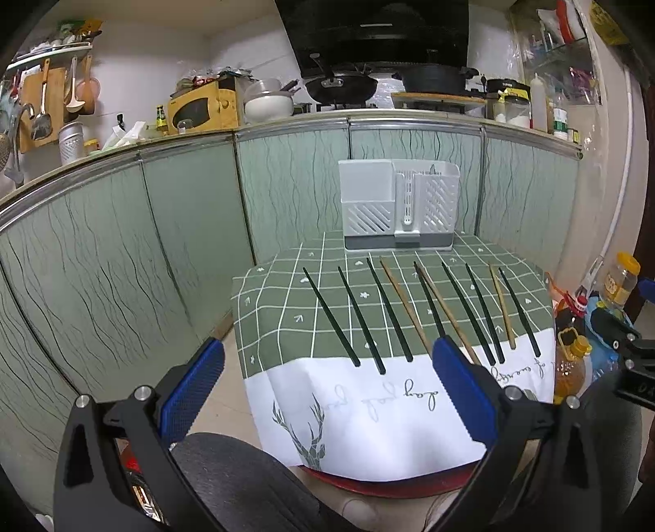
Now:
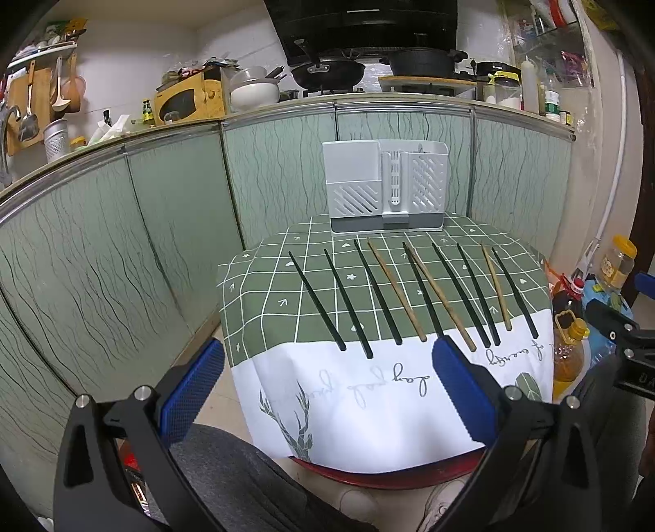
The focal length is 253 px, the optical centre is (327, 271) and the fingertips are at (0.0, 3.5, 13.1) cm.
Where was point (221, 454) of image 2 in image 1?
[240, 463]
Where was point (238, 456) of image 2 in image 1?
[257, 464]
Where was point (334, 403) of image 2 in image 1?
[348, 416]
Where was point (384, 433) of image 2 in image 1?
[394, 445]
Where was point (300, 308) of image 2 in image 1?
[316, 325]
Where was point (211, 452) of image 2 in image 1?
[231, 461]
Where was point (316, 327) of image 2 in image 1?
[331, 343]
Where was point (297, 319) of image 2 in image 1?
[312, 335]
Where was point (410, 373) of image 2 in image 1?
[420, 388]
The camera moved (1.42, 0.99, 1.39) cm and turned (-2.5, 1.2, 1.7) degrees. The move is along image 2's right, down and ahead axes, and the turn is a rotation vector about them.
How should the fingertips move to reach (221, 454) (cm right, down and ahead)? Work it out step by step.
Same point in image 1: (240, 463)
Lens distortion: too large to triangulate
Estimated depth ≈ 15.4 cm
Right of the camera ≈ -8.7 cm
Down from the camera ≈ 15.2 cm
From the fingertips = (right, down, depth) - fingertips = (-8.7, 15.2, 15.4) - (0.0, 3.5, 13.1) = (-8.7, 11.7, 2.3) cm
Is that point where the fingertips would close? no
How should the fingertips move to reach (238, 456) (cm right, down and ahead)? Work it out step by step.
Same point in image 1: (257, 464)
Lens distortion: too large to triangulate
Estimated depth ≈ 16.3 cm
Right of the camera ≈ -7.6 cm
Down from the camera ≈ 15.8 cm
From the fingertips = (right, down, depth) - fingertips = (-7.6, 15.8, 16.3) - (0.0, 3.5, 13.1) = (-7.6, 12.3, 3.2) cm
Is that point where the fingertips would close? no
